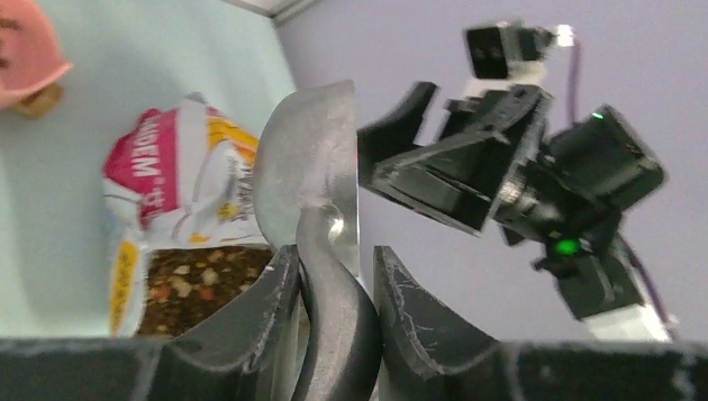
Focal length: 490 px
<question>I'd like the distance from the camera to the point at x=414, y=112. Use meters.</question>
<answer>About 0.387m.</answer>
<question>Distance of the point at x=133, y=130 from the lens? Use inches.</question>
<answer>The depth is 21.5in.</answer>
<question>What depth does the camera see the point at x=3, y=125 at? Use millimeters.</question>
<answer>Around 441mm.</answer>
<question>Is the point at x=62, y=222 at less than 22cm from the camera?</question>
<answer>no</answer>
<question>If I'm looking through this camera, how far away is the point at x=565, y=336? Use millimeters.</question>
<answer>Roughly 827mm from the viewpoint.</answer>
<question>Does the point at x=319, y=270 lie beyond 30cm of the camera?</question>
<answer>no</answer>
